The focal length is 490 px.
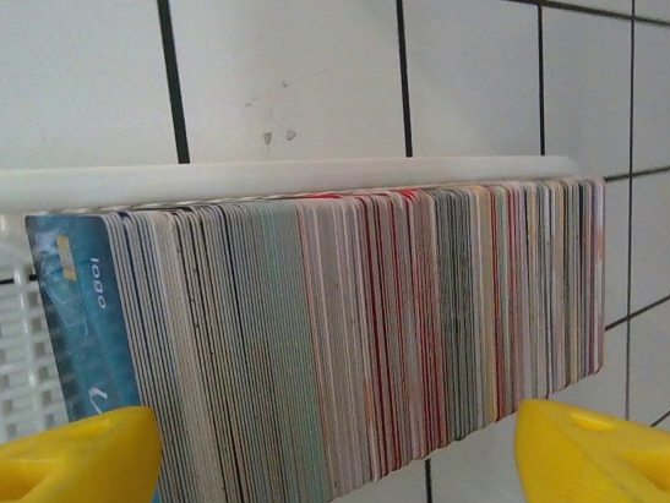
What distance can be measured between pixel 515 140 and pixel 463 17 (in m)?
0.068

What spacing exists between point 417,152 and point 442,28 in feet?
0.189

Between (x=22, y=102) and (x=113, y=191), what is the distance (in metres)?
0.051

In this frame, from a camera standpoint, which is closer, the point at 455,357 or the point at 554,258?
the point at 455,357

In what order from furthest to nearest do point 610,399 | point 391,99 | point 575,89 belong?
point 610,399 → point 575,89 → point 391,99

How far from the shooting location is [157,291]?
0.330 feet

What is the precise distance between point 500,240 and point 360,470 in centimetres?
8.6

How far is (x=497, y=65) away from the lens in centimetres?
24.1

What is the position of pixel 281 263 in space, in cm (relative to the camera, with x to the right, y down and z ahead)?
(-1.3, 0.3, 11.7)

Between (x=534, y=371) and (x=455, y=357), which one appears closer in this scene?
(x=455, y=357)

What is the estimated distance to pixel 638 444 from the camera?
71 mm

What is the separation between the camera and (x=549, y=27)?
26.1 cm

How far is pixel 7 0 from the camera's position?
12.6 centimetres

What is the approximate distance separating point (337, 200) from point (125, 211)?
0.170ft

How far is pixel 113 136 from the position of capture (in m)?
0.145

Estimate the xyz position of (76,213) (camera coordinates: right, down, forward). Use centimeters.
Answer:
(-5.6, -0.8, 10.2)

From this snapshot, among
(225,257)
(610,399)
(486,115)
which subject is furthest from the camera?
(610,399)

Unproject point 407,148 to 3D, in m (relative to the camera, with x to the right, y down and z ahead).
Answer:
(0.031, -0.045, 0.212)

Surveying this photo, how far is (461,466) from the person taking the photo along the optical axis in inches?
10.01

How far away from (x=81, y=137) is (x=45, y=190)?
46mm

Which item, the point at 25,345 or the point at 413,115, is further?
the point at 413,115

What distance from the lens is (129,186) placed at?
0.362ft

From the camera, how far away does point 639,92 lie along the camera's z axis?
0.323 metres
